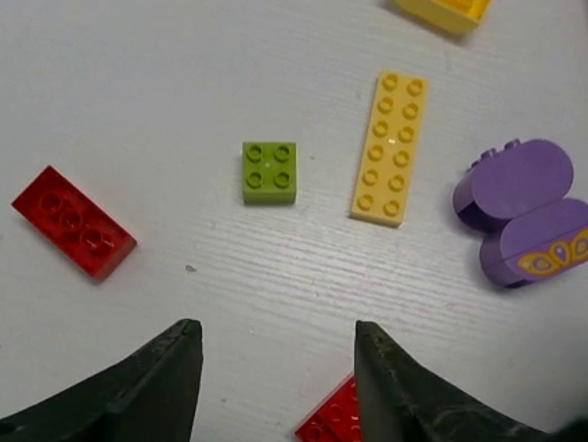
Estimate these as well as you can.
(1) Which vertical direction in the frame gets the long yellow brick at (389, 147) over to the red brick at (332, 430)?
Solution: Down
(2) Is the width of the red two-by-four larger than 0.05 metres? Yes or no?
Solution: No
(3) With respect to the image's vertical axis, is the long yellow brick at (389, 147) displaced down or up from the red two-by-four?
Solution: Up
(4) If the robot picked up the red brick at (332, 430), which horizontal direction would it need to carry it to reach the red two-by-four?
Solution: Left
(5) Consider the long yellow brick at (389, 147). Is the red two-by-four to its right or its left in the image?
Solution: Left
